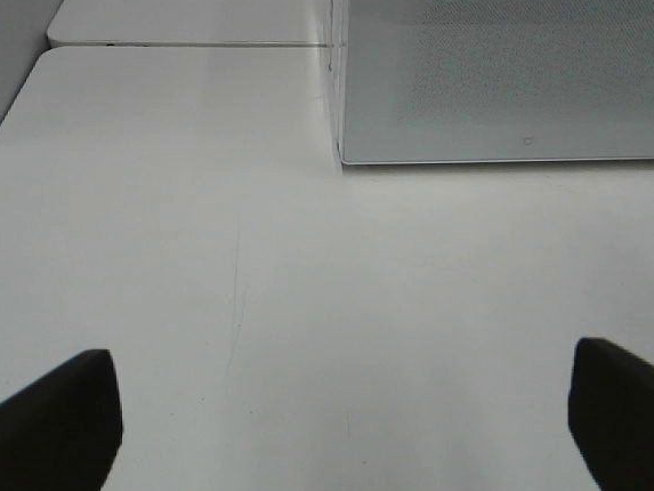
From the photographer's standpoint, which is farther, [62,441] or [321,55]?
[321,55]

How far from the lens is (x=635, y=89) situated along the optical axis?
47.9 centimetres

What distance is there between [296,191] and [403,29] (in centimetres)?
17.8

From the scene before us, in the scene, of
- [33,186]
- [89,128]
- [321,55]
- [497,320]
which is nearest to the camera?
[497,320]

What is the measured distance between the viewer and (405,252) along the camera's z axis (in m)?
0.479

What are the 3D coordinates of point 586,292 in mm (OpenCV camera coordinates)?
(209, 38, 454)

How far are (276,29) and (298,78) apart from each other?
11.2cm

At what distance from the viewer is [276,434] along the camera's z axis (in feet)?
1.241

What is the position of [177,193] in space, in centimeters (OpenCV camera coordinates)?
(-13.8, -4.8, 52.4)

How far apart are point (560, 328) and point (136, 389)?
31.4 centimetres

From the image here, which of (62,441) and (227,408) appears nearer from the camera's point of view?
(62,441)

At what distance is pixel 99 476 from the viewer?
11.4 centimetres

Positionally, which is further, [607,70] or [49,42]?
[49,42]

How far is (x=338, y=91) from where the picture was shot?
1.653 feet

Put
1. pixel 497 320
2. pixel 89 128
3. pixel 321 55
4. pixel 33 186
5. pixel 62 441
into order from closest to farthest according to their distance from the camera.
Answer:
pixel 62 441 < pixel 497 320 < pixel 33 186 < pixel 89 128 < pixel 321 55

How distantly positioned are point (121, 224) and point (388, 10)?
0.286 metres

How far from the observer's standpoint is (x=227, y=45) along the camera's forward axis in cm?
69.2

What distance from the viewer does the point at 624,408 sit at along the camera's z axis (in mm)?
100

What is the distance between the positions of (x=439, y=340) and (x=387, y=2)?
0.252 meters

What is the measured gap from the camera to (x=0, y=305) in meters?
0.443

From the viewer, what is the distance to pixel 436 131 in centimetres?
50.5

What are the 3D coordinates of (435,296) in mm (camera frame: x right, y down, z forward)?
(87, 41, 451)

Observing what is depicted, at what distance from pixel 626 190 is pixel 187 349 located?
42.2 cm
